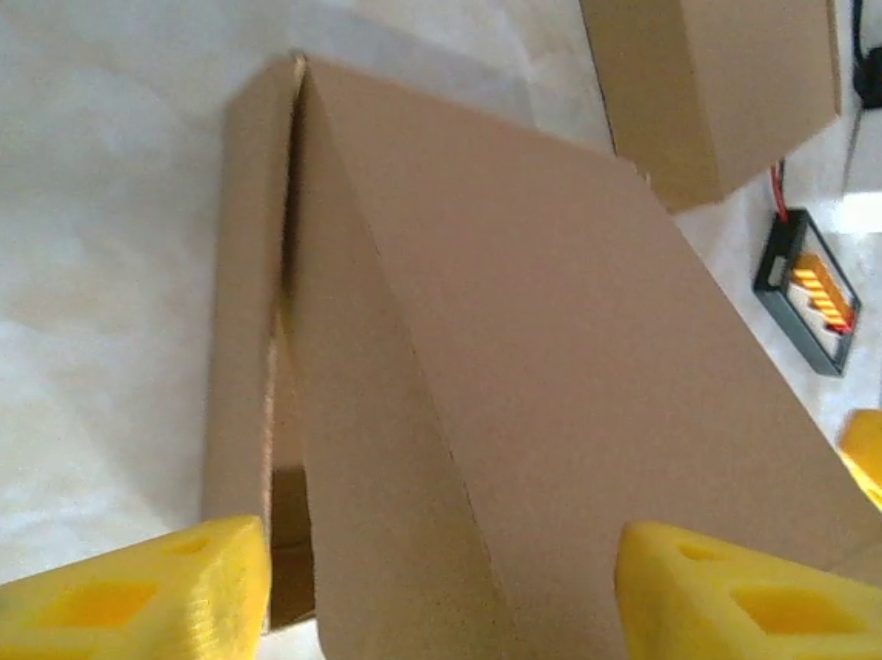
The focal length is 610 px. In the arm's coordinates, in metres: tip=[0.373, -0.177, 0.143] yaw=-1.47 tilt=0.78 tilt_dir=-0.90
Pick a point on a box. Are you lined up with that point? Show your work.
Box: at (716, 46)
Going straight down, the gripper lands at: (184, 415)
Gap right in the picture ≈ 0.214 m
Gap up in the picture ≈ 0.150 m
Picture right, in the arm's axes = (cos(yaw), sin(yaw)) = (cos(-1.47), sin(-1.47)) = (0.101, -0.995)
Picture up, in the arm's axes = (-sin(yaw), cos(yaw)) = (0.995, 0.101)
Move = gap right × picture right + gap up × picture up = 0.214 × (0.101, -0.995) + 0.150 × (0.995, 0.101) = (0.171, -0.198) m
Target = tip + move = (0.373, -0.177) + (0.171, -0.198) = (0.544, -0.375) m
Distance to move = √(0.171² + (-0.198)²) = 0.262 m
Lined up (within 0.02 m)? 0.262 ≥ 0.02, so no
